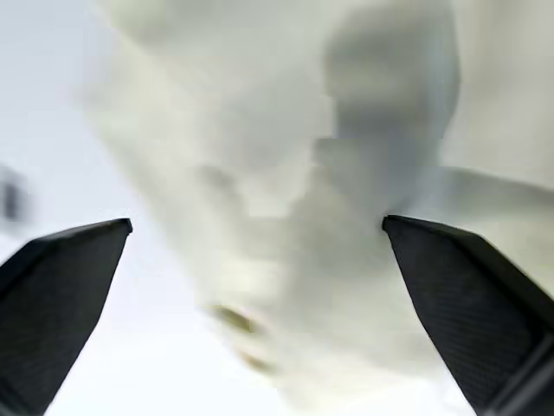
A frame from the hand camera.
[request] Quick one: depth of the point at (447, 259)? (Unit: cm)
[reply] I'd say 6.6 cm.
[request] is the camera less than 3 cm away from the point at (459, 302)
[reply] no
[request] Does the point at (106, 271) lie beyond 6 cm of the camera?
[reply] yes
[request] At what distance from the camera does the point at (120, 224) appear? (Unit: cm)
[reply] 9.5 cm from the camera.
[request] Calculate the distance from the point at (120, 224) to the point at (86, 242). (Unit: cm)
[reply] I'd say 2.1 cm.
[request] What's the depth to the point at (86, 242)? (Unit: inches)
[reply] It's 3.0 in away.
